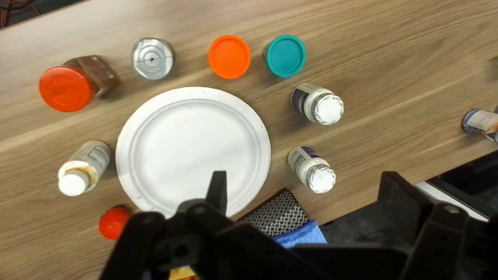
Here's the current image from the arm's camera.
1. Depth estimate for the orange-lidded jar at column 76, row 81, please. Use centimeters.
Roughly 26.9 cm
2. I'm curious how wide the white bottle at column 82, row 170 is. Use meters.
Roughly 0.042 m
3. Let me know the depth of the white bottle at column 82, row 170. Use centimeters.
Roughly 32.4 cm
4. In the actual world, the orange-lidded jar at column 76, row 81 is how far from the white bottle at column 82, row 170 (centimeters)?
Roughly 10.9 cm
